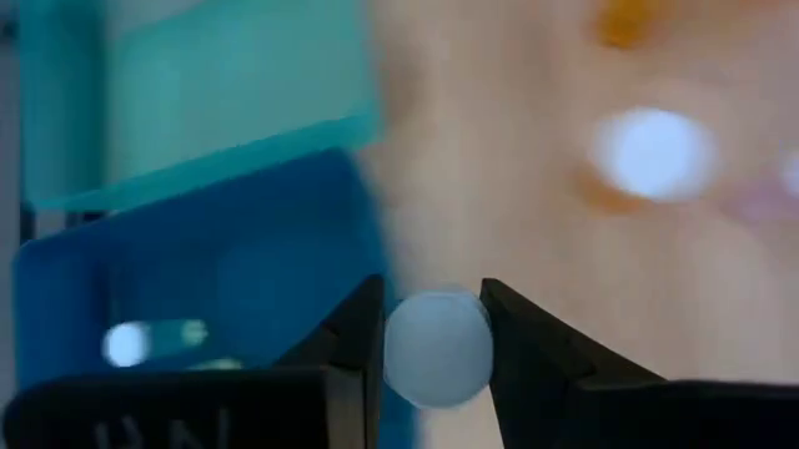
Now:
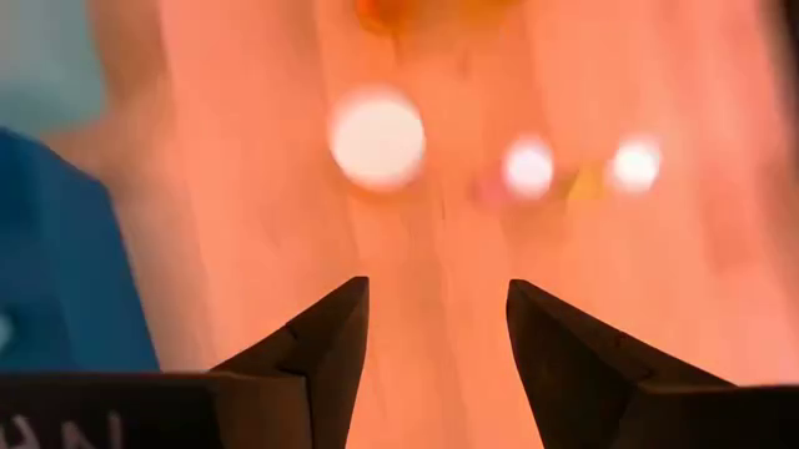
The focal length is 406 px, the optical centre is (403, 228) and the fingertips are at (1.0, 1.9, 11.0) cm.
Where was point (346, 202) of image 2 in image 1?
[590, 208]
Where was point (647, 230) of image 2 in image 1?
out of view
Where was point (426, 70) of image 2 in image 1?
[670, 83]
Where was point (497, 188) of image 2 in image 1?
[758, 203]
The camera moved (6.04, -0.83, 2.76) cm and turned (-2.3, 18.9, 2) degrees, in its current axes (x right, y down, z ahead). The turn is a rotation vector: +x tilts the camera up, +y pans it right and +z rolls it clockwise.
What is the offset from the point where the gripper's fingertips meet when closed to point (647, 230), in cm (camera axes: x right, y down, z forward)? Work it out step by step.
In image 1: out of view, so can't triangulate
Estimated depth ≈ 27.0 cm
Right of the camera ≈ 16.4 cm
Down from the camera ≈ 0.1 cm
From the fingertips = (right, down, depth) - fingertips = (16.4, 0.1, 27.0) - (1.0, 1.9, 11.0) = (15.4, -1.8, 16.0) cm
Would the fingertips close on that exact spot? no
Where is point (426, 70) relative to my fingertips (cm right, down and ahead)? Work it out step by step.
In image 1: (670, 83)
Lens distortion: small
With the camera's turn undone = (670, 83) rotated by (2.3, -18.9, -2) degrees = (505, 80)
Disparity in x = 505 - 426 = 79 px
Pixels from centre = 505 - 403 = 102 px
Depth = (focal length * move right - pixels from centre * move ahead) / disparity = (406 * 6.04 - 102 * 2.76) / 79 = (2452.24 - 281.52) / 79 = 2170.72 / 79 = 27.5 cm
Right of the camera = (x - centre x) * depth / focal length = (426 - 403) * 27.5 / 406 = 1.6 cm
Down from the camera = (y - centre y) * depth / focal length = (70 - 228) * 27.5 / 406 = -10.7 cm
From the fingertips = (right, down, depth) - fingertips = (1.6, -10.7, 27.5) - (1.0, 1.9, 11.0) = (0.6, -12.6, 16.5) cm
Would the fingertips close on that exact spot? no
